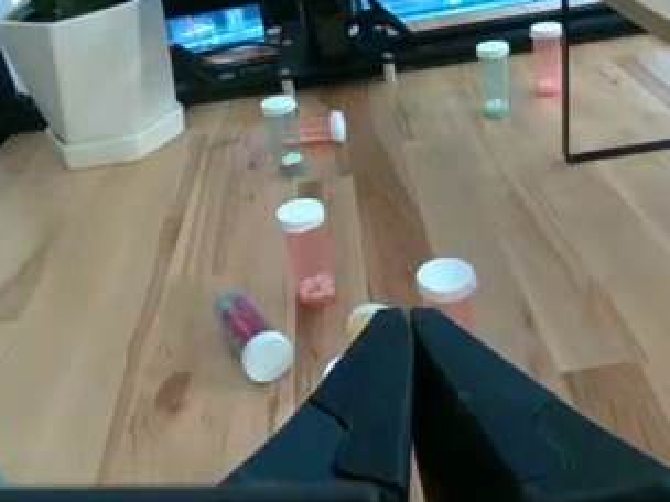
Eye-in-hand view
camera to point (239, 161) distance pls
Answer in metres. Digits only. 0.619
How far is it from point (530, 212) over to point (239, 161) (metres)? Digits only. 0.261
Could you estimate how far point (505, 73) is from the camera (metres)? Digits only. 0.600
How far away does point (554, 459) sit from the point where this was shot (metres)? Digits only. 0.063
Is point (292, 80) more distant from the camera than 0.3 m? yes
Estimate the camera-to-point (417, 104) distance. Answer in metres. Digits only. 0.663
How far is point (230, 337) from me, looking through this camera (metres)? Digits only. 0.413
